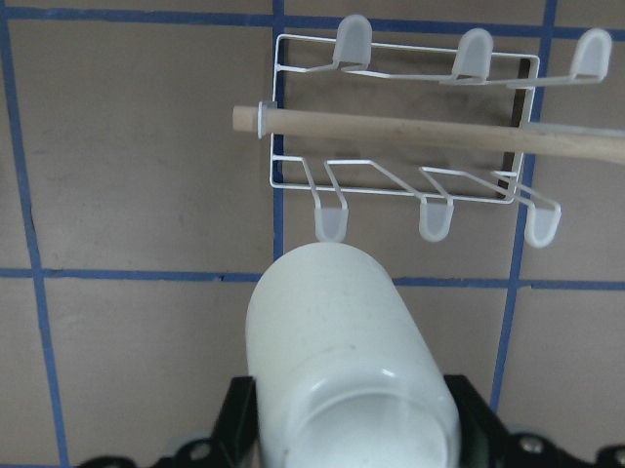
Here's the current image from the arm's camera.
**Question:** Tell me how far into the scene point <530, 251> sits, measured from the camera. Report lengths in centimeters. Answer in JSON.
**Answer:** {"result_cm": 45.1}

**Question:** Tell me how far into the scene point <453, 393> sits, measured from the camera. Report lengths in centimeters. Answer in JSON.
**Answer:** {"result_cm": 14.2}

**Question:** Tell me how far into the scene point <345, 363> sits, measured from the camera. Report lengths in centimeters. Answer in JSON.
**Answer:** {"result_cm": 11.9}

